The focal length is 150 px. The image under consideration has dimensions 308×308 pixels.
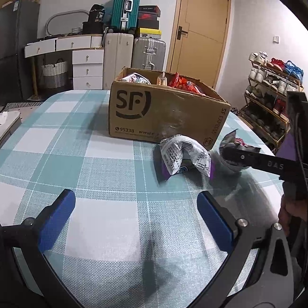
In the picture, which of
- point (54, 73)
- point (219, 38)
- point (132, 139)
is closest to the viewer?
point (132, 139)

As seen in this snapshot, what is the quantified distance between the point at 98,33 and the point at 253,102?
2285 mm

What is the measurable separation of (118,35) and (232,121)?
65.32 inches

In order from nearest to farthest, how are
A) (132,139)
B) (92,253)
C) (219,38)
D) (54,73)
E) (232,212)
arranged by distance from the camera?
(92,253), (232,212), (132,139), (54,73), (219,38)

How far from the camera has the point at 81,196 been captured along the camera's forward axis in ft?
0.567

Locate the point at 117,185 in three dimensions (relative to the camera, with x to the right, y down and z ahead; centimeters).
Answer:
(-5.2, 4.5, 20.2)

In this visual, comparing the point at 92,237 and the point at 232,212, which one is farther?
the point at 232,212

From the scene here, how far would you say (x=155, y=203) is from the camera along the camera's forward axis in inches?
7.55

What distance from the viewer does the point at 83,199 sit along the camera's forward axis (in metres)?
0.170

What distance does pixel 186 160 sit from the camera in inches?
9.52

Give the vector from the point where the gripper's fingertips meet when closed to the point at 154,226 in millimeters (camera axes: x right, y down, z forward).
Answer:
(19, 60, 35)

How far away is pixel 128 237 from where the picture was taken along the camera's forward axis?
14.8 centimetres

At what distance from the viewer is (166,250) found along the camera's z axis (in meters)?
0.144

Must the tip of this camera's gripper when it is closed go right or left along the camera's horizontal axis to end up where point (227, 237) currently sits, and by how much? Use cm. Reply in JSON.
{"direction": "right", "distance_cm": 6.1}

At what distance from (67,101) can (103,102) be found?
0.398 ft

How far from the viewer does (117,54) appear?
1450 mm

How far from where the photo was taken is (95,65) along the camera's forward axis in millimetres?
1479

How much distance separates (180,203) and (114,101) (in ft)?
0.653

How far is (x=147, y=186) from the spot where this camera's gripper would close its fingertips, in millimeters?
83

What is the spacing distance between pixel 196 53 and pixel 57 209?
307.0 cm

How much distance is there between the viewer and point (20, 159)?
181 mm

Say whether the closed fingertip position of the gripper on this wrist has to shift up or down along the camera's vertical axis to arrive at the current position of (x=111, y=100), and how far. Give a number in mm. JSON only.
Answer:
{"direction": "up", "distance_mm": 124}

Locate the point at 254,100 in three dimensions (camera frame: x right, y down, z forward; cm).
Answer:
(138.9, -69.6, 154.1)

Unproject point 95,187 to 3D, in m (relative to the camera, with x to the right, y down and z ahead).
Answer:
(-0.081, 0.048, 0.189)

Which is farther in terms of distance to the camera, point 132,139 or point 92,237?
point 132,139

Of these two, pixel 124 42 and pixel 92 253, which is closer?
pixel 92 253

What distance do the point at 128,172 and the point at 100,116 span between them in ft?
0.646
